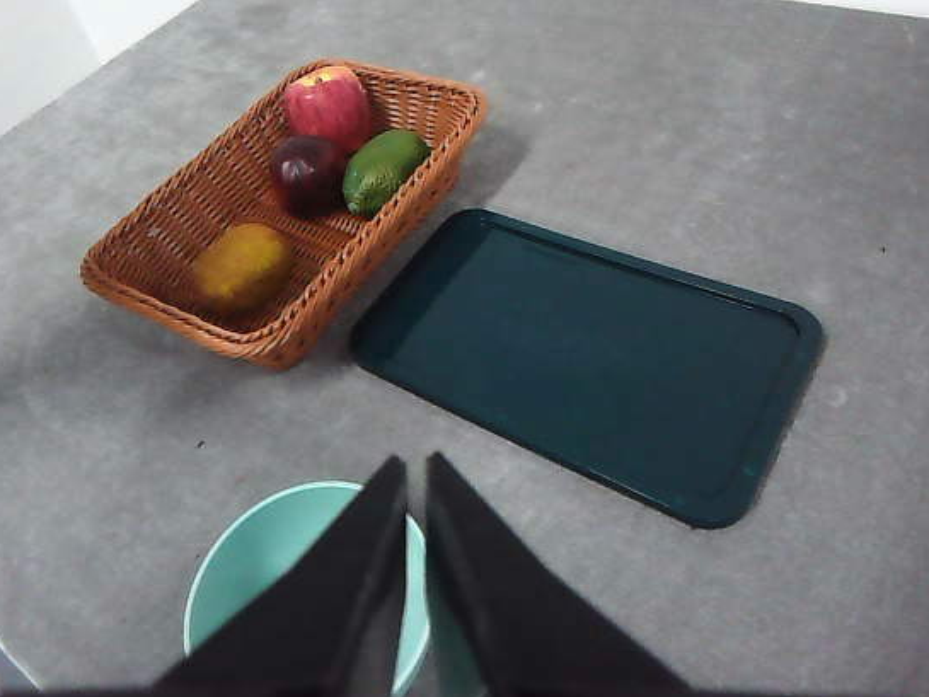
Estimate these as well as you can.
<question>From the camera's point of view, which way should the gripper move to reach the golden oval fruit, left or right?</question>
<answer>left</answer>
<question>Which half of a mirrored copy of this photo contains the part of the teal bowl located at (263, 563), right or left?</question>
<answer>right</answer>
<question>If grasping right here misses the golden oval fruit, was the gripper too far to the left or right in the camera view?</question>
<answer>right</answer>
